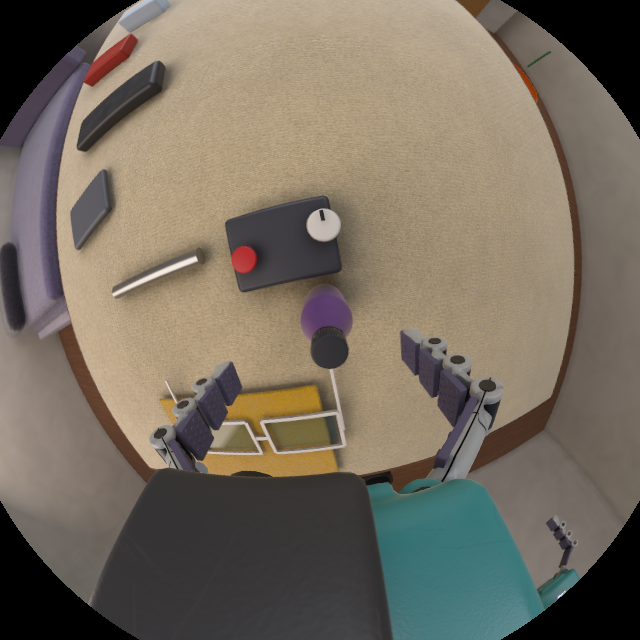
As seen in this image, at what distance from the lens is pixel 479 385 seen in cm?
6.9

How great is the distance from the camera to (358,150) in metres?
0.279

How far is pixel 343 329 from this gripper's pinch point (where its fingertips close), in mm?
67

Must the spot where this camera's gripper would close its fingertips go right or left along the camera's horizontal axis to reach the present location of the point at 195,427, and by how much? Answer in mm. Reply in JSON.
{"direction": "left", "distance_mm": 60}

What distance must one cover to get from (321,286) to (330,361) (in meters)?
0.161

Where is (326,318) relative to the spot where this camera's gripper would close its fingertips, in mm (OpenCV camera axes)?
(8, -30, 57)

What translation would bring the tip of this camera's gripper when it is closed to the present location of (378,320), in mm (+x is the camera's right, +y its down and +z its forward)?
(100, -27, 213)

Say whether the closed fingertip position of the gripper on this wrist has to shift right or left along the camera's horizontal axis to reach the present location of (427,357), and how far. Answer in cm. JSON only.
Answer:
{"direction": "right", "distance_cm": 5.7}

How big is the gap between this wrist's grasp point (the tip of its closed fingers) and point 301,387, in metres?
0.252

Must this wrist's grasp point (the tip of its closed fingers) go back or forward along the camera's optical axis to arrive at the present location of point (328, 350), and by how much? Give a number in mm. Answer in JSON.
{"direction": "forward", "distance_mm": 21}

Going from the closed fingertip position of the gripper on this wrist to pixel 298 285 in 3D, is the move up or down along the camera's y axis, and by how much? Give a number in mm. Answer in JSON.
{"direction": "up", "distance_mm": 82}

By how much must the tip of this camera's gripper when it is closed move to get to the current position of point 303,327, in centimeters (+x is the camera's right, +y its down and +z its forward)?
(-1.5, -2.0, 8.8)

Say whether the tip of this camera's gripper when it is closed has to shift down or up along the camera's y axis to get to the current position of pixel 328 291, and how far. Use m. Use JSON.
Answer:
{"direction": "up", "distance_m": 0.063}

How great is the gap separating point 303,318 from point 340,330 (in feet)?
0.203

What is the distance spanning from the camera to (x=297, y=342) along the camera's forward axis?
371 mm

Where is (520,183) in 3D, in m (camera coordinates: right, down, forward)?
(0.437, -0.298, 0.272)

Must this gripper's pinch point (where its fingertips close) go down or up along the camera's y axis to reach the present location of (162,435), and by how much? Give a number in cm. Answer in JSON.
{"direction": "down", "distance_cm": 2.4}

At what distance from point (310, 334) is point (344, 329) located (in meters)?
0.033

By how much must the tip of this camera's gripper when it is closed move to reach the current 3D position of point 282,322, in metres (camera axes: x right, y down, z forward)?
(-0.059, -0.024, 0.214)

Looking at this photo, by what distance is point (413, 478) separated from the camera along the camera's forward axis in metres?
1.550
